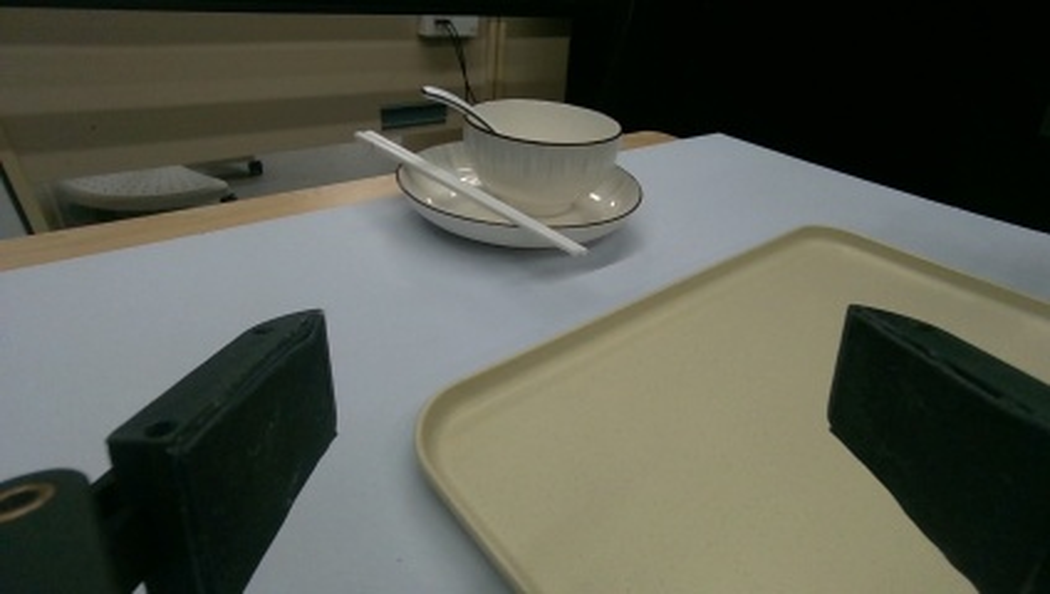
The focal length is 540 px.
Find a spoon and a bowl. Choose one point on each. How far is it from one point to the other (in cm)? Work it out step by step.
Spoon: at (434, 92), depth ≈ 35.6 cm
Bowl: at (546, 159), depth ≈ 34.1 cm
Offset across the image ≈ 8.8 cm
Depth offset = 35.6 - 34.1 = 1.5 cm
Distance = sqrt(offset across the image^2 + depth offset^2) = sqrt(8.8^2 + 1.5^2) = 8.9 cm
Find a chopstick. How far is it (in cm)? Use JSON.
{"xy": [541, 228], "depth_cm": 31.4}
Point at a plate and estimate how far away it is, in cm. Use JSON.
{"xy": [449, 216], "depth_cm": 33.1}
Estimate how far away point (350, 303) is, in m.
0.30
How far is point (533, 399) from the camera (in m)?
0.24
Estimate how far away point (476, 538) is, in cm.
17.2
